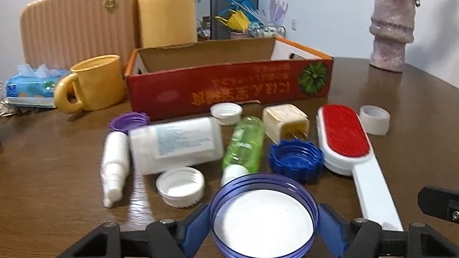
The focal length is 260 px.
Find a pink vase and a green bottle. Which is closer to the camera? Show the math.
Pink vase: at (393, 28), depth ≈ 61.5 cm
Green bottle: at (245, 143), depth ≈ 26.1 cm
Comparison: 26.1 < 61.5
Answer: green bottle
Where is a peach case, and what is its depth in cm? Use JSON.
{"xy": [76, 19], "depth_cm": 41.9}
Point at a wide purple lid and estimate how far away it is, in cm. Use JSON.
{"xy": [262, 222], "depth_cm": 14.7}
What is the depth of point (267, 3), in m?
2.50
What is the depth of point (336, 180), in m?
0.26
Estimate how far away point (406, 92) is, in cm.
52.7
